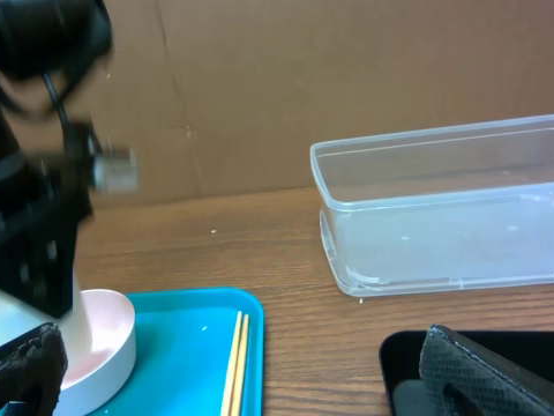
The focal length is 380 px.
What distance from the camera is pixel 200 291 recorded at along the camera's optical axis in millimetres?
380

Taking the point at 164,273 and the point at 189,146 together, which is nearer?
the point at 164,273

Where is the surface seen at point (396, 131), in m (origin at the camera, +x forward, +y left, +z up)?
(0.593, -0.181, 0.118)

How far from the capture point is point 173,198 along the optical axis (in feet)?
2.124

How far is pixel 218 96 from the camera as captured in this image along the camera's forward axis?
1.853 ft

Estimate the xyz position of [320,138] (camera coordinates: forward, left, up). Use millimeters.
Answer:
(598, -66, 110)

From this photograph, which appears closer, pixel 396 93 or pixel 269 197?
pixel 396 93

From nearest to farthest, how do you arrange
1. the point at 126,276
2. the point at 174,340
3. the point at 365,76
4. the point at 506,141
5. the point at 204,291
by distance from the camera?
the point at 174,340
the point at 204,291
the point at 126,276
the point at 506,141
the point at 365,76

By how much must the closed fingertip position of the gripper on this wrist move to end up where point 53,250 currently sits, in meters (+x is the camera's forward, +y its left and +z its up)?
(0.122, 0.127, 0.009)

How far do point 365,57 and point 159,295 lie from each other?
423 millimetres

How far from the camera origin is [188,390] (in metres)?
0.294

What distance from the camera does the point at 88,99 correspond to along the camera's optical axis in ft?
1.852

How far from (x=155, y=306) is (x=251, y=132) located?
0.318m

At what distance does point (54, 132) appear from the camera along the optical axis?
1.937 feet

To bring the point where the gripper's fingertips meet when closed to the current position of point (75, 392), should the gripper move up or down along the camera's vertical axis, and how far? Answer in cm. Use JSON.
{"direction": "down", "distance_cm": 9.7}

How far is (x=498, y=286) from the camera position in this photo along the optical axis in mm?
373

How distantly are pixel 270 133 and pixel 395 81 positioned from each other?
196 mm

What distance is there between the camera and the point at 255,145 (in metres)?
0.603

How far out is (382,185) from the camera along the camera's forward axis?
506 mm

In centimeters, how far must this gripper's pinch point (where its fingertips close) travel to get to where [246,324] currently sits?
26.5

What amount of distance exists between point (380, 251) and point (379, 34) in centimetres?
32.8

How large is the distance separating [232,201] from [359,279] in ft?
0.969

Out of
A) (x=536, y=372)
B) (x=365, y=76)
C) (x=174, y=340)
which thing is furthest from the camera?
(x=365, y=76)

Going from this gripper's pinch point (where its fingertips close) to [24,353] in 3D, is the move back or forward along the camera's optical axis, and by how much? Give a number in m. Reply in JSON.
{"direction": "back", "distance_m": 0.021}

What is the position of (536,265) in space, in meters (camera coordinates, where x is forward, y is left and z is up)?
(0.372, -0.241, -0.053)

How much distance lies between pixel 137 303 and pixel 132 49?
1.218 ft

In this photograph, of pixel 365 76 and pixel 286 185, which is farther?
pixel 286 185
